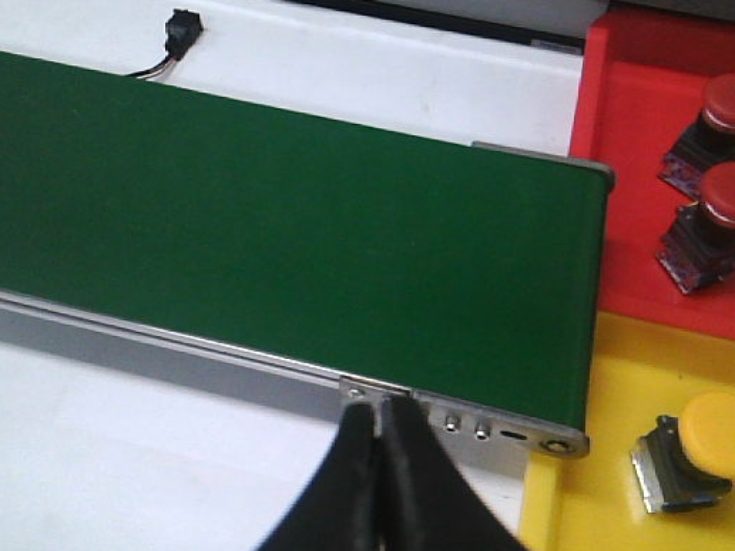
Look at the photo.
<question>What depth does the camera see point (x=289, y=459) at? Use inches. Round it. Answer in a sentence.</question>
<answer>The photo places point (x=289, y=459) at a depth of 15 in.</answer>
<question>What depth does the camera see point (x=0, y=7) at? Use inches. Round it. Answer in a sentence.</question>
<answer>The photo places point (x=0, y=7) at a depth of 22 in.</answer>
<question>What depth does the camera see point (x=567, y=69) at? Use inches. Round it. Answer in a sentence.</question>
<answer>The photo places point (x=567, y=69) at a depth of 20 in.</answer>
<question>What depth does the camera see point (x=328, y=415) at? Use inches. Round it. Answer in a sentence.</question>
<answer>The photo places point (x=328, y=415) at a depth of 15 in.</answer>
